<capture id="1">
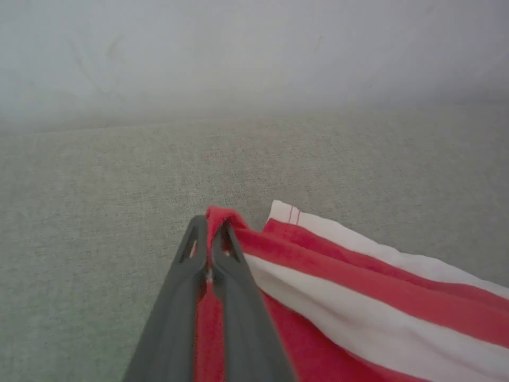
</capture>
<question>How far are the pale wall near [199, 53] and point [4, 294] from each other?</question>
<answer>It's about 271 millimeters.</answer>
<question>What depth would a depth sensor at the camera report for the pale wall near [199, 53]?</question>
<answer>I'd say 277 millimeters.</answer>
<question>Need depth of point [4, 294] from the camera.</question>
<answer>Approximately 127 millimeters.</answer>
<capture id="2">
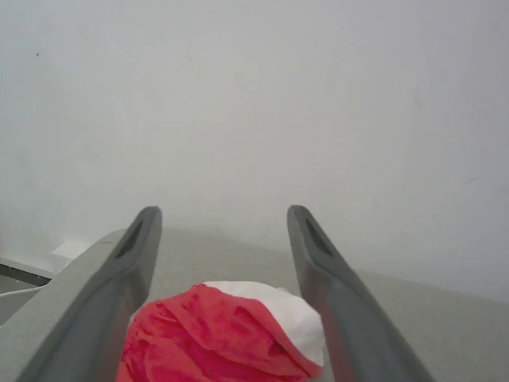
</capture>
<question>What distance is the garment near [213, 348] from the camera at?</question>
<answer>Maybe 218 millimeters.</answer>
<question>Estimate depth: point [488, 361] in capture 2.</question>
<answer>Estimated at 313 millimeters.</answer>
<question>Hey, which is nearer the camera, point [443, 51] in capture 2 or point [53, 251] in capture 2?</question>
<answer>That's point [443, 51] in capture 2.</answer>
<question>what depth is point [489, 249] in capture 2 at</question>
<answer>Roughly 536 millimeters.</answer>
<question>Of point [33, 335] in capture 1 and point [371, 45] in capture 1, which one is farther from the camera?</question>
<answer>It would be point [371, 45] in capture 1.</answer>
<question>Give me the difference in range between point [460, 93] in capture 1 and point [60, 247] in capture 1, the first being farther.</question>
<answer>302 millimeters.</answer>
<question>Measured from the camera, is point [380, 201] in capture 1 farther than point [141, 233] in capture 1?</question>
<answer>yes</answer>
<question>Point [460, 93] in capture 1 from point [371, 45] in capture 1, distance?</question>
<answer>Approximately 232 millimeters.</answer>
